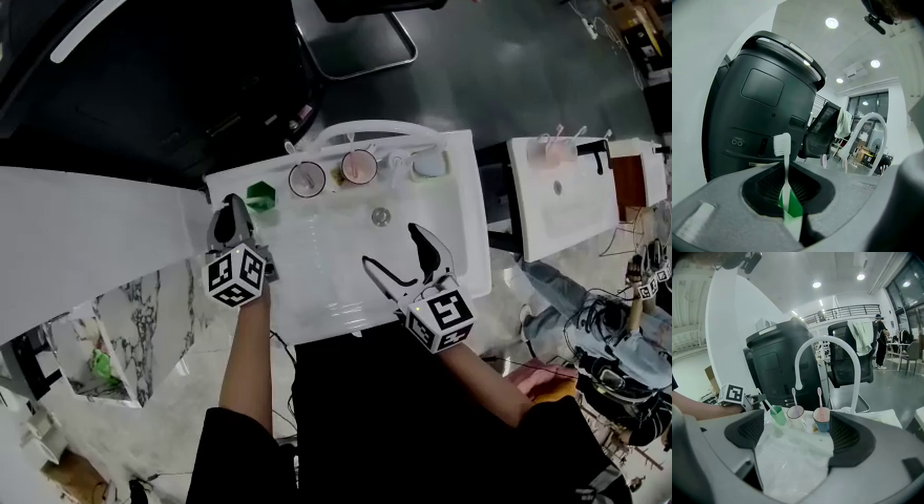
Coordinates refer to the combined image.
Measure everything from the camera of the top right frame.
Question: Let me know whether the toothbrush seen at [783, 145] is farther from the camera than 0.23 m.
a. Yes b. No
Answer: b

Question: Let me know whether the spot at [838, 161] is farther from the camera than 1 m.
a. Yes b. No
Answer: a

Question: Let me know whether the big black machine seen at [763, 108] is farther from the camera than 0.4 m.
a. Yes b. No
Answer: b

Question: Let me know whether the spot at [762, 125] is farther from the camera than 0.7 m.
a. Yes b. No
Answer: b

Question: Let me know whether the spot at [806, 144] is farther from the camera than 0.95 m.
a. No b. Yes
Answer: a

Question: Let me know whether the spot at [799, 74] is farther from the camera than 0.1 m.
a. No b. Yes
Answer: b

